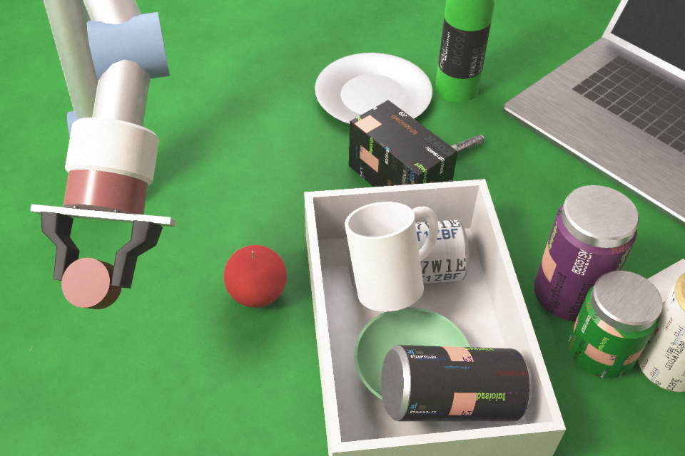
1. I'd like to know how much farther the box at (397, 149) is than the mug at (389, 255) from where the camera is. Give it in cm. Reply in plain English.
About 17.0 cm.
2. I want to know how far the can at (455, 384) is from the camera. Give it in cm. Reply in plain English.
That's 66.1 cm.
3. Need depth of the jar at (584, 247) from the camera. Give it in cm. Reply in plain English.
73.2 cm.
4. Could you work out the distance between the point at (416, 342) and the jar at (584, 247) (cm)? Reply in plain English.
I get 19.3 cm.
